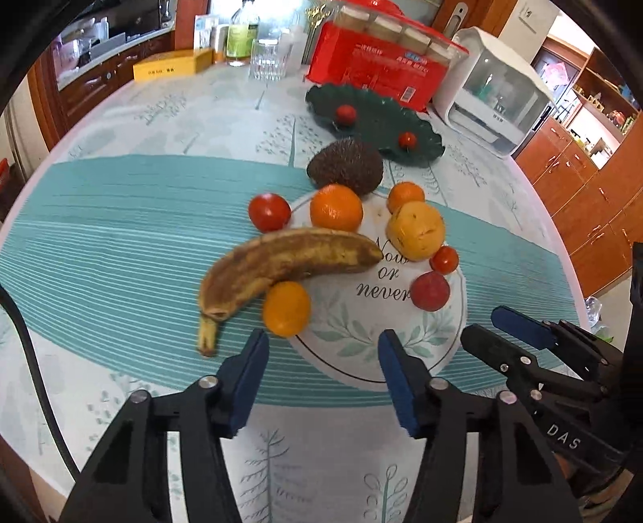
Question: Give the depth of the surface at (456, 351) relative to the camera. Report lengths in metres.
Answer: About 0.19 metres.

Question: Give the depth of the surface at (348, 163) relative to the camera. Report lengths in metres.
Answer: About 0.20 metres.

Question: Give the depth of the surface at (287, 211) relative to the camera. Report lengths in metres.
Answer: About 0.19 metres.

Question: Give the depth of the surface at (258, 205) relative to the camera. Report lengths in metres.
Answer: About 0.18 metres.

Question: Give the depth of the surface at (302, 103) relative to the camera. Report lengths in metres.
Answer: About 0.34 metres.

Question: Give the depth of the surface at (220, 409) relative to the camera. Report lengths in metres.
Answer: About 0.07 metres.

